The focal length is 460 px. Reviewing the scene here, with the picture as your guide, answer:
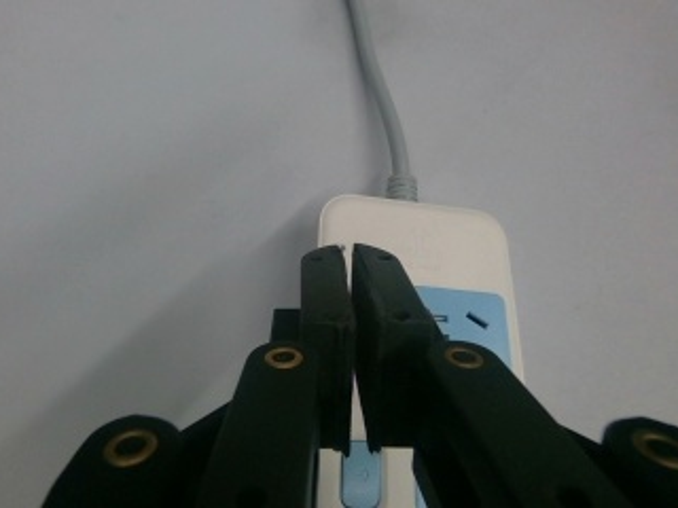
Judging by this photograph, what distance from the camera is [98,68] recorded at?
196 mm

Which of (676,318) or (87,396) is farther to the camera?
(676,318)

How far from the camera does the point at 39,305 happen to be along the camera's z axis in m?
0.15

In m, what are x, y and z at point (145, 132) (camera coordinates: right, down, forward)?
(-0.082, -0.052, 0.189)

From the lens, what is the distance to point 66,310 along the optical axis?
156 millimetres

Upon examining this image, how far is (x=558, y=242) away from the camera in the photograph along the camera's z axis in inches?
8.39

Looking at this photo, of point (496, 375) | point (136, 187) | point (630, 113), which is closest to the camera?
point (496, 375)

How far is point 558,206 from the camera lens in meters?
0.22

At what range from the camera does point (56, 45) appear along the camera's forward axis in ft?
0.64

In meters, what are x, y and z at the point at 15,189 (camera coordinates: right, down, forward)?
(-0.125, -0.025, 0.168)

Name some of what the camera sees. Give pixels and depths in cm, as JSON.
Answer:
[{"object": "power strip", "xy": [445, 255], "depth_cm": 16.6}]

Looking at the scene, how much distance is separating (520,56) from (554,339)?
15.4 centimetres

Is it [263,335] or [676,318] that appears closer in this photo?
[263,335]

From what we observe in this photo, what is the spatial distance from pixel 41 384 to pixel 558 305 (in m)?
0.20

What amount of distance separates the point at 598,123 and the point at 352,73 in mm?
130

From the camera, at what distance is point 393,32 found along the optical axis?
0.795ft

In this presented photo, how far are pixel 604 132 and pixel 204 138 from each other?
200 mm

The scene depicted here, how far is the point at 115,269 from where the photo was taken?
165 millimetres
